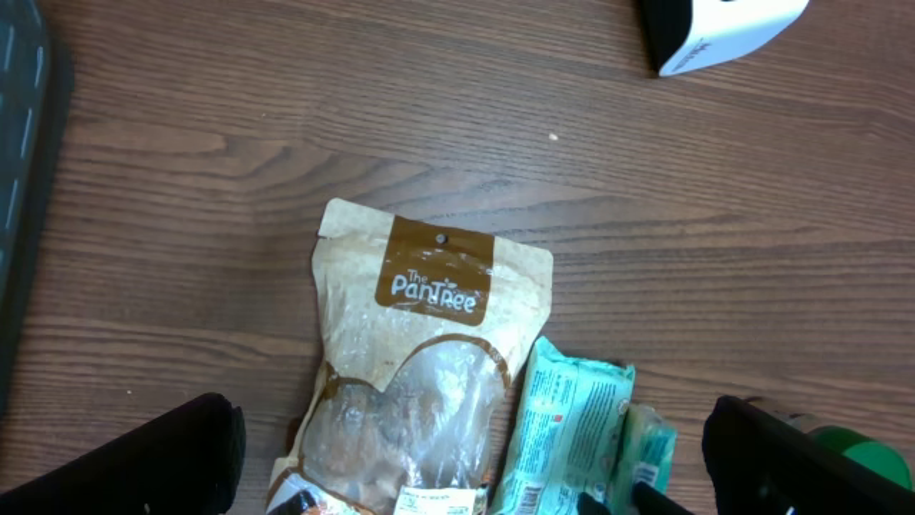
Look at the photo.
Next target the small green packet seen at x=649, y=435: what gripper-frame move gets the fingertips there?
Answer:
The move is 12.0 cm to the right, 15.5 cm down and 14.1 cm forward.
